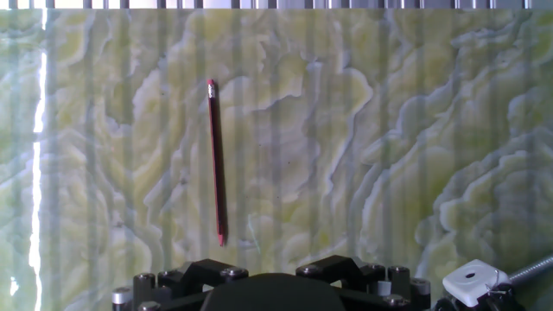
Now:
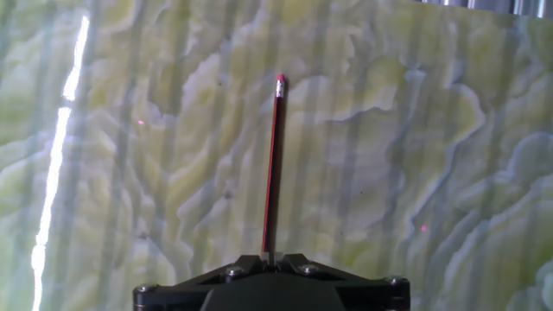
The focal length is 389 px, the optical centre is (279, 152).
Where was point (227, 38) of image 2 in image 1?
[163, 56]
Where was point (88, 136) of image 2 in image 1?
[61, 151]
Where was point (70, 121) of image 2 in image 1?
[44, 142]
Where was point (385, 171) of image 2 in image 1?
[304, 143]
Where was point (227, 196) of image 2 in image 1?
[183, 182]
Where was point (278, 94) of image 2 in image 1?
[211, 95]
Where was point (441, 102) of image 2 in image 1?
[338, 83]
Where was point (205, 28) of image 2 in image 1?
[143, 51]
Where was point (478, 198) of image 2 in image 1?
[377, 153]
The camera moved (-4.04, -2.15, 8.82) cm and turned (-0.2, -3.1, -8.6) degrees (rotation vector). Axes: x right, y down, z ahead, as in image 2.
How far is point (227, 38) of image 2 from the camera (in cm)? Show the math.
In image 1: (163, 56)
Lens distortion: small
Corrected for the turn = (163, 56) rotated by (0.2, 3.1, 8.6) degrees = (201, 41)
Shift in x = 201 - 227 = -26 px
Pixels from centre = 201 - 279 = -78 px
Depth = (focal length * move right - pixels from centre * move ahead) / shift = (389 * (-4.04) - (-78) * 8.82) / (-26) = (-1571.56 - (-687.96)) / (-26) = -883.6 / (-26) = 34.0 cm
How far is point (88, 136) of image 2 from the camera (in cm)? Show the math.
In image 1: (61, 151)
Lens distortion: small
Corrected for the turn = (61, 151) rotated by (0.2, 3.1, 8.6) degrees = (90, 120)
Shift in y = 120 - 136 = -16 px
Pixels from centre = 120 - 152 = -32 px
Depth = (focal length * move down - pixels from centre * move ahead) / shift = (389 * (-2.15) - (-32) * 8.82) / (-16) = (-836.35 - (-282.24)) / (-16) = -554.11 / (-16) = 34.6 cm
